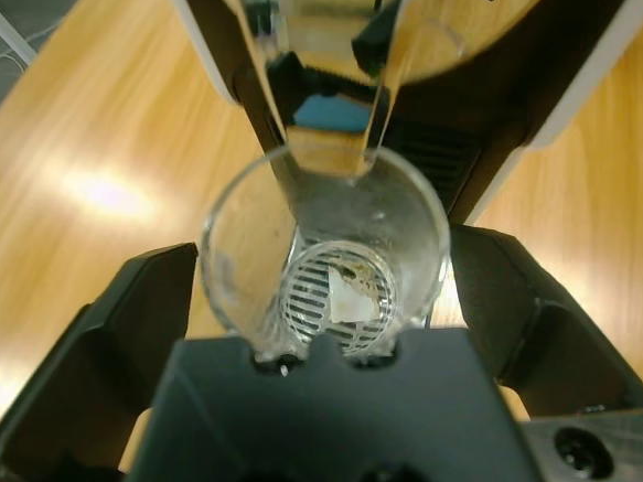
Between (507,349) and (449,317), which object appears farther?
(449,317)

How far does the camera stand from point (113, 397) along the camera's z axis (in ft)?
0.249

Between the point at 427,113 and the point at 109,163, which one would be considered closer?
the point at 427,113

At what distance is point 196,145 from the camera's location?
259 mm

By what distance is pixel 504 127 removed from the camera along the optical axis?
8.9 cm

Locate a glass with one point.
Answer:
(327, 269)

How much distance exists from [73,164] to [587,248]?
14.52 inches

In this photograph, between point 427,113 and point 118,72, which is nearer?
point 427,113

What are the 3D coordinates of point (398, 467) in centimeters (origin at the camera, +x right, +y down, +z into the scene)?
(1.0, 2.9, 3.9)

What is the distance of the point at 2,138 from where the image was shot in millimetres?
290

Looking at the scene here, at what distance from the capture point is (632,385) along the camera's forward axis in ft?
0.185

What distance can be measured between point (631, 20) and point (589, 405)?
2.91 inches

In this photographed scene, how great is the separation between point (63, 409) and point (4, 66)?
2384mm

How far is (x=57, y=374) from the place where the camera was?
62mm

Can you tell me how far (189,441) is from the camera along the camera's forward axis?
0.043m

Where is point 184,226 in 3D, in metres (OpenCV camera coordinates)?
(-0.096, -0.010, 0.231)

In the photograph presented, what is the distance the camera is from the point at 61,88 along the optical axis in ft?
0.998

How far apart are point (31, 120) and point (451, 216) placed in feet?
1.182
